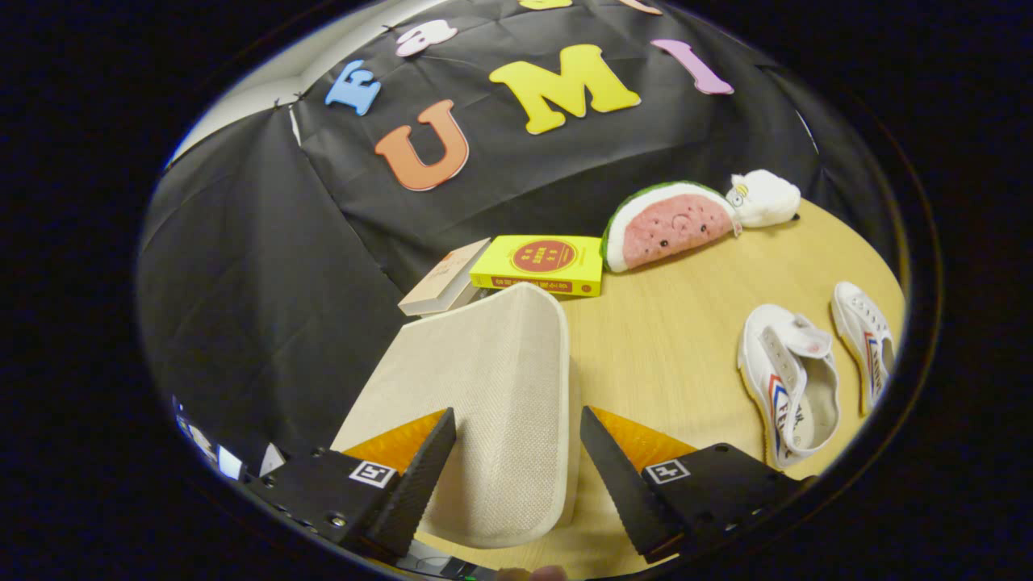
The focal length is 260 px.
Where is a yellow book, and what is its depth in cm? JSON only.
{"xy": [539, 265], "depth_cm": 51.5}
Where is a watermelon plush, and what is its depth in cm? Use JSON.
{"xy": [667, 223], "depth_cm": 40.6}
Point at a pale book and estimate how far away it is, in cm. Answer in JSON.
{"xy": [444, 278], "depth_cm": 57.8}
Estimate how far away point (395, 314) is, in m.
0.948
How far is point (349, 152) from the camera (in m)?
0.649
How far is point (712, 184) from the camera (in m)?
0.555
